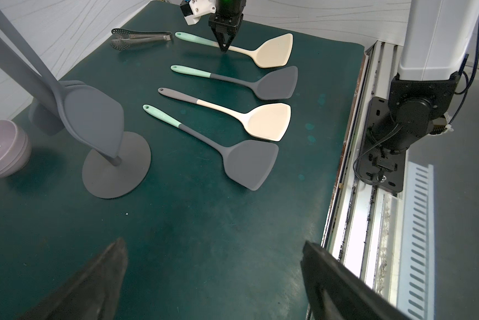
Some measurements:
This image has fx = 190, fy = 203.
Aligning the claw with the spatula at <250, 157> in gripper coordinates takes 7 cm right and 8 cm down.
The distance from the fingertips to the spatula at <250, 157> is 26 cm.
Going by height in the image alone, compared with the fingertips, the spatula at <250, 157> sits higher.
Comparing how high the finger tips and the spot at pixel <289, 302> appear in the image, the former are higher.
